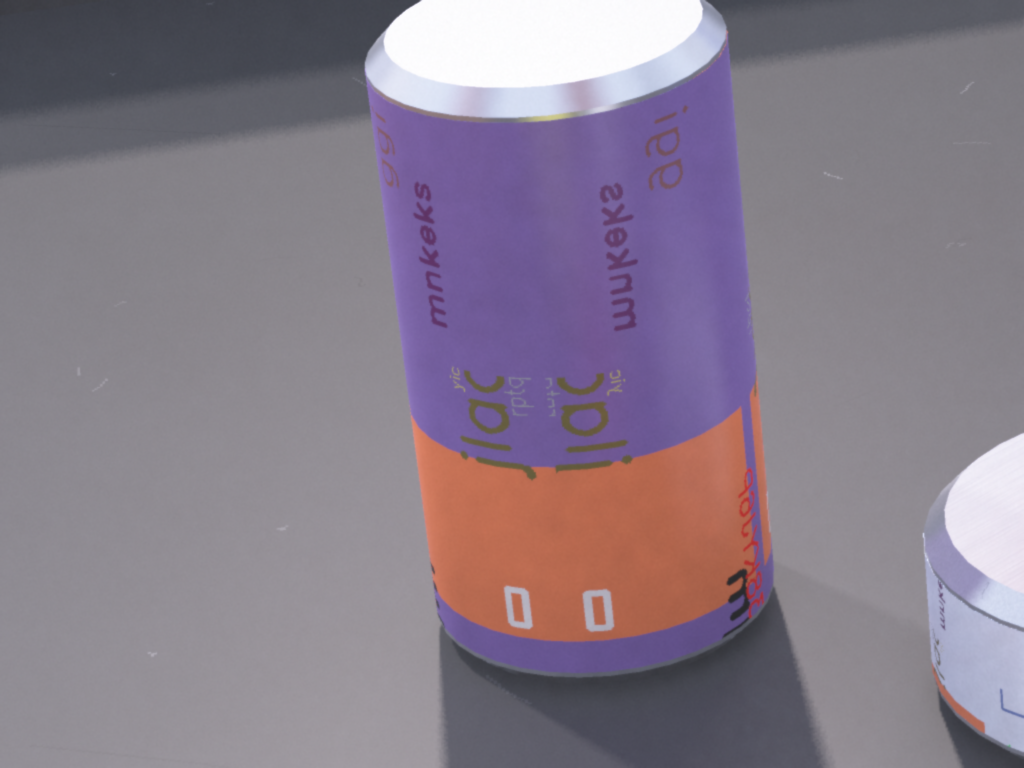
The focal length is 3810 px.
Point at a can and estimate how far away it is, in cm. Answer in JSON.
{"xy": [575, 328], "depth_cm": 68.1}
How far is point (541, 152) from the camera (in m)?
0.666
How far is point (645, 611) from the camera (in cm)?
70.9
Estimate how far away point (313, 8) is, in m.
1.056
